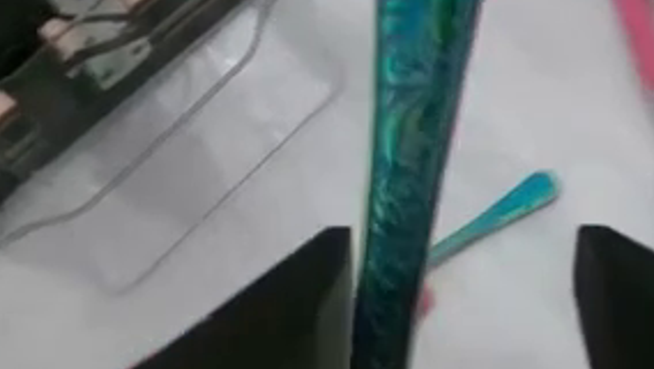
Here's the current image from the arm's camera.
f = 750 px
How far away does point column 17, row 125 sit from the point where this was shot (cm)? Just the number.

63.6

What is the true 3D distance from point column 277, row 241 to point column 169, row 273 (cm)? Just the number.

8.1

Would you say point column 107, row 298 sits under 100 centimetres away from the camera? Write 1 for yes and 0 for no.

1

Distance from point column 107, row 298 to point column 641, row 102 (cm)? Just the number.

36.8

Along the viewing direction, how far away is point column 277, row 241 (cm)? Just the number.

48.2

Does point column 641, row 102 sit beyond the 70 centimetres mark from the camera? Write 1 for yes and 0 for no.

0

